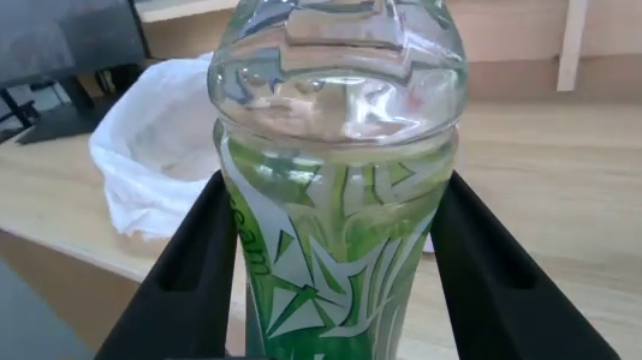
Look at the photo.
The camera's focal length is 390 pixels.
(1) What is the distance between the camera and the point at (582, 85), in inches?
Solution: Approx. 19.6 in.
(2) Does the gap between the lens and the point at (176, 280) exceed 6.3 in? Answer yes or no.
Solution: No.
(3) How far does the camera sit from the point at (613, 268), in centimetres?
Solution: Approx. 30.3 cm.
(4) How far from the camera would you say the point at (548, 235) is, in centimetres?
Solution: Approx. 33.8 cm.
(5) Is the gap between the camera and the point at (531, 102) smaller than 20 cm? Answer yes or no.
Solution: No.
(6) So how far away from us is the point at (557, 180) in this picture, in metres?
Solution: Approx. 0.386 m.
